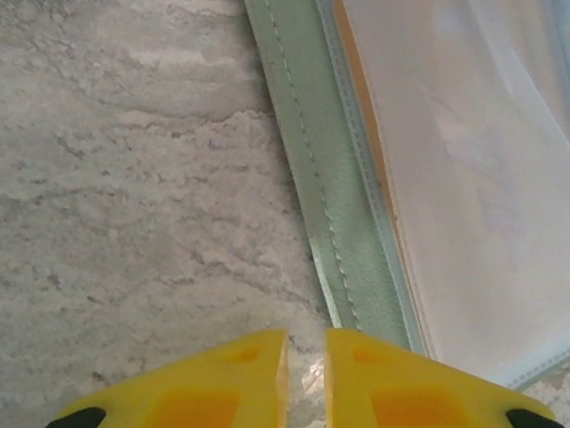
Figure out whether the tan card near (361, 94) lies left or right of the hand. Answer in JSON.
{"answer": "right"}
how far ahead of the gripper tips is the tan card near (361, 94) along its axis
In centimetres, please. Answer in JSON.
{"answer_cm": 4.0}
